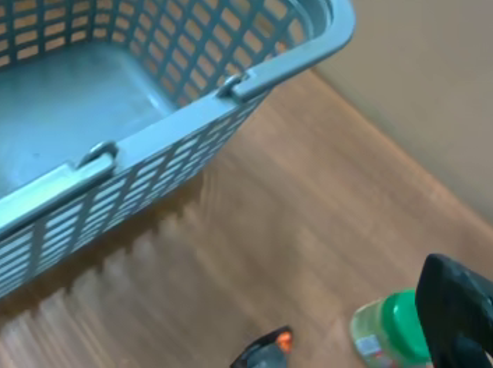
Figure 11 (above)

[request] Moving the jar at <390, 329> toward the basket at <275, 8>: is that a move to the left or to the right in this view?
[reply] Left
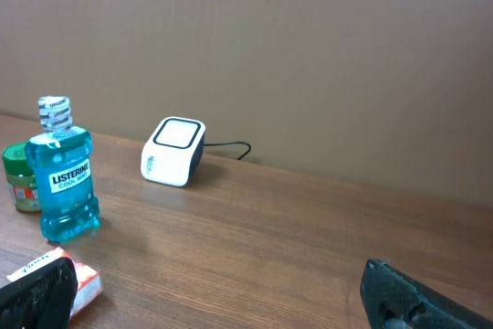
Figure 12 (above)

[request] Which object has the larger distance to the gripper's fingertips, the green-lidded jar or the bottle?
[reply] The green-lidded jar
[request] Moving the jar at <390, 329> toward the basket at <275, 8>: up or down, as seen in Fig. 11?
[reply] Up
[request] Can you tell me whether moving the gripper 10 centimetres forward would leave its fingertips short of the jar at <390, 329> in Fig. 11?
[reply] Yes
